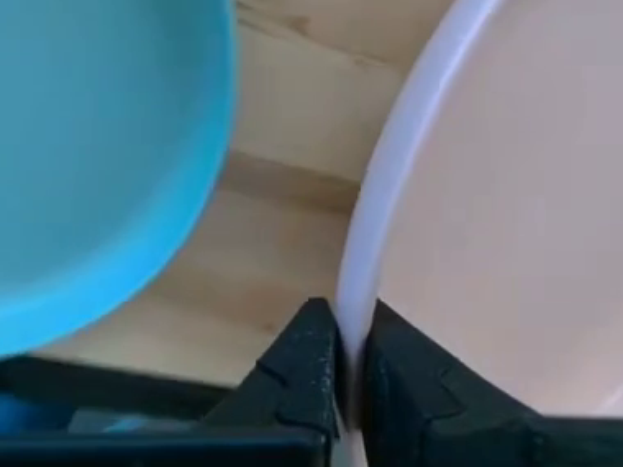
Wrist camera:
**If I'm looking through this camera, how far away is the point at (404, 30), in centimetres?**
16.1 cm

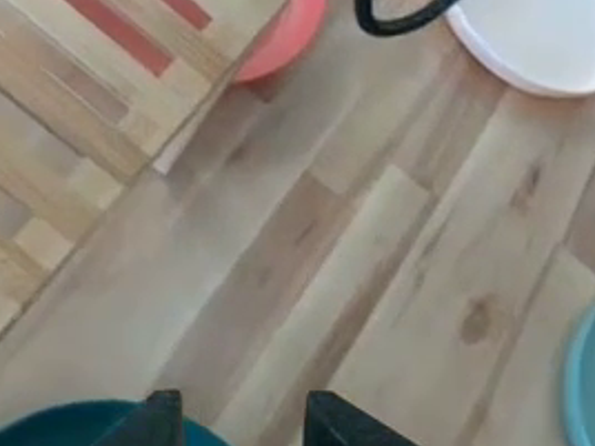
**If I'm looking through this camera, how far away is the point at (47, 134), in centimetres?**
23.2 cm

